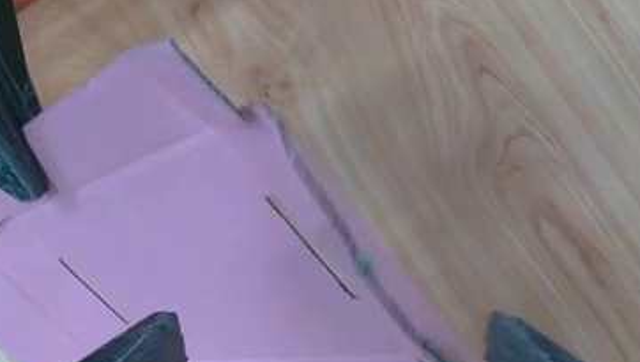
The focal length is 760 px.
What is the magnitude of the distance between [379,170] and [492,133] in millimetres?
62

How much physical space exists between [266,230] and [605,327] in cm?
23.3

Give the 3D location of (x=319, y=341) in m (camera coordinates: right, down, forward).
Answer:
(0.000, 0.046, 0.213)

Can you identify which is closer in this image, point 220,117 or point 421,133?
point 220,117

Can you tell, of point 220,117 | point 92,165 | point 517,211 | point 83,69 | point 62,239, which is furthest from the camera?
point 83,69

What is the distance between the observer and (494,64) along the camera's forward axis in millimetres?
408

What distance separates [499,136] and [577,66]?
55mm

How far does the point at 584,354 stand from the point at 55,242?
249 mm

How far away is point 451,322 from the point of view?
37.6cm

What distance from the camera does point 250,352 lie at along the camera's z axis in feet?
0.765

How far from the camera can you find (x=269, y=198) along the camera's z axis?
0.180 m

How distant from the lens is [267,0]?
452mm

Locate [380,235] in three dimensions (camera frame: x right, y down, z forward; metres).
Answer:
(0.032, 0.029, 0.396)

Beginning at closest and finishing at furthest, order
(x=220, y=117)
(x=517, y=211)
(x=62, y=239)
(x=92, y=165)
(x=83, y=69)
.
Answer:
1. (x=220, y=117)
2. (x=92, y=165)
3. (x=62, y=239)
4. (x=517, y=211)
5. (x=83, y=69)

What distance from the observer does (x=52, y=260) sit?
0.249 meters

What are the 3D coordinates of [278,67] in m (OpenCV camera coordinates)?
(-0.023, -0.063, 0.438)

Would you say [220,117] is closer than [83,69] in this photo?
Yes

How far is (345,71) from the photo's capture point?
1.401 feet

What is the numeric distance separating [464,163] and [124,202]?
0.753 feet

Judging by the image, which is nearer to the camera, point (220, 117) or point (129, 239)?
point (220, 117)

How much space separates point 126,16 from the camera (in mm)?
472

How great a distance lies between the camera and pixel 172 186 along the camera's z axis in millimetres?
193

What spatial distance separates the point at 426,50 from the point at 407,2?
3.1 centimetres
